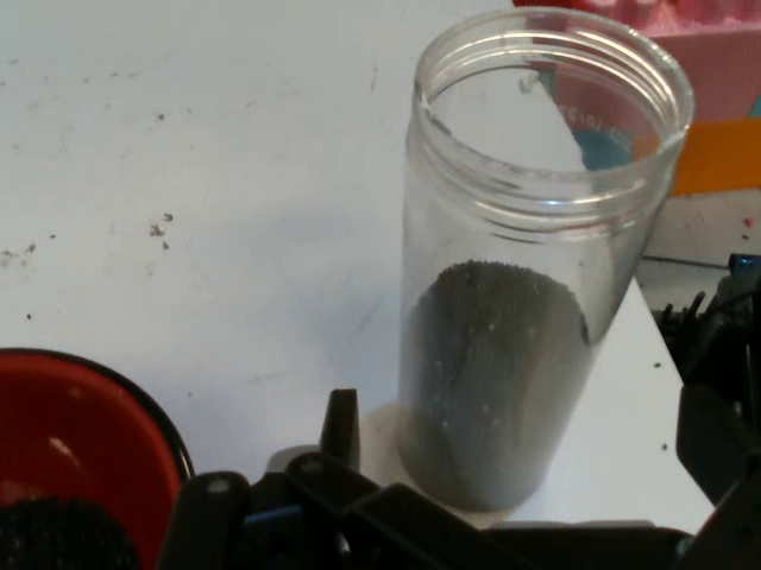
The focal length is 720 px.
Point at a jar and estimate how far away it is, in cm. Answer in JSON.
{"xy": [553, 113], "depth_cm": 18.5}
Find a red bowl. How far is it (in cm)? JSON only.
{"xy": [83, 434], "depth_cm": 27.2}
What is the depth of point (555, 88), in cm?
18.2
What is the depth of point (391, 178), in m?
0.403
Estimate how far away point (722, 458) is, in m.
0.149
